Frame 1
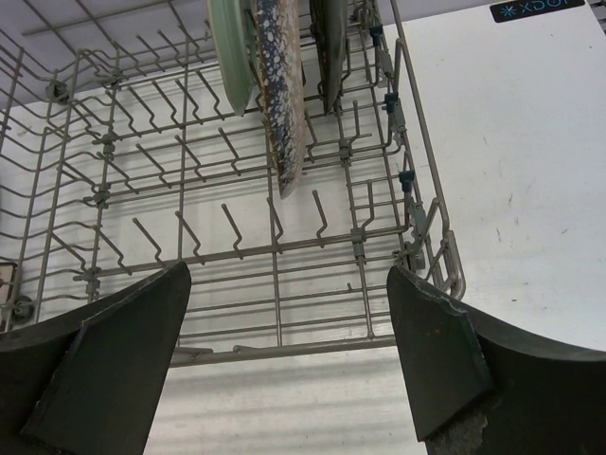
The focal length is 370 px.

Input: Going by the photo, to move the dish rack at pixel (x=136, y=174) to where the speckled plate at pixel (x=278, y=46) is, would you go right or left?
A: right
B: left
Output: A
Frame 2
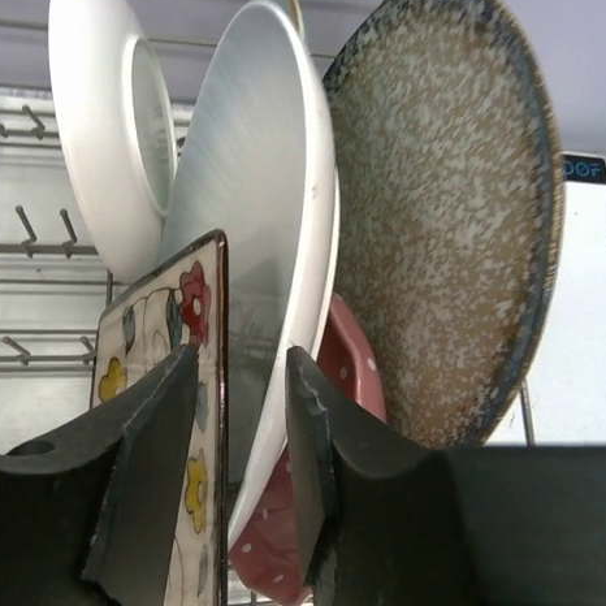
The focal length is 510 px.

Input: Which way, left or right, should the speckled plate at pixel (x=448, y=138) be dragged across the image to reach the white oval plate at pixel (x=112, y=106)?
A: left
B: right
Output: A
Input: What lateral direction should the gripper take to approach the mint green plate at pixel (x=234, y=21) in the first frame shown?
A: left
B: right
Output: A
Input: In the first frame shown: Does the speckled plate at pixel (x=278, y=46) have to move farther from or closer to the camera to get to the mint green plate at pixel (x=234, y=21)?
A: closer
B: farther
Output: B
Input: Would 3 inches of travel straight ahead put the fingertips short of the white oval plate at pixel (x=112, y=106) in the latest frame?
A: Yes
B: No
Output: A
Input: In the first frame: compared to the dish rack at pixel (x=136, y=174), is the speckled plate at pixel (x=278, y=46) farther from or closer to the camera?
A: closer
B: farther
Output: A
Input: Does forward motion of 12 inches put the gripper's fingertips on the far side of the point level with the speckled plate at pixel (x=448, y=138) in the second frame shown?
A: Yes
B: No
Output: A
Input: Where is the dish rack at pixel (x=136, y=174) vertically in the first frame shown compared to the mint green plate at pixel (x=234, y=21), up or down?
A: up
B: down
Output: B
